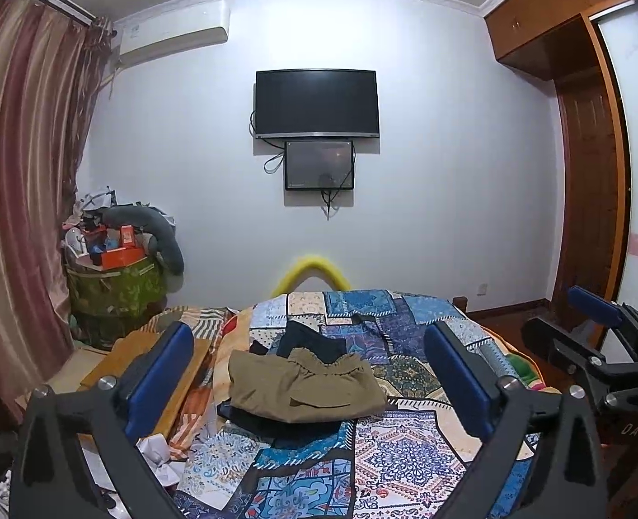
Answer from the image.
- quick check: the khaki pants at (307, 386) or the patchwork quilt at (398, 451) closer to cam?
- That would be the patchwork quilt.
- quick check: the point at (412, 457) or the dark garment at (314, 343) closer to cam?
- That would be the point at (412, 457).
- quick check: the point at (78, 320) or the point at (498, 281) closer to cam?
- That would be the point at (78, 320).
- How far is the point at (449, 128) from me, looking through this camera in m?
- Estimated at 1.55 m.
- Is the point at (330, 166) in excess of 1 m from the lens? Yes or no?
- yes
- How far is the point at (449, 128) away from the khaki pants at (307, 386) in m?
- It comes to 1.76 m.
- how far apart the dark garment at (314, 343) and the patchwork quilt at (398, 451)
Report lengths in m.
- Around 0.39 m.
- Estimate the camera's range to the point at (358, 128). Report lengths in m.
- I'd say 1.48 m.
